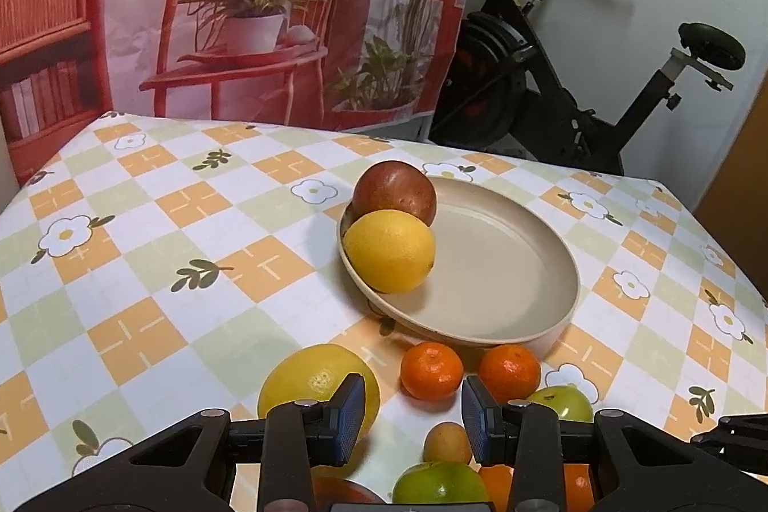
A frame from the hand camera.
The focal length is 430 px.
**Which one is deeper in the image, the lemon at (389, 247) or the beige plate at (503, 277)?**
beige plate

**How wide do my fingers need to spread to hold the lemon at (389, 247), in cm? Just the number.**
6

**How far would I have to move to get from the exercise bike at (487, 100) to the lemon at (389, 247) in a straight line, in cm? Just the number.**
123

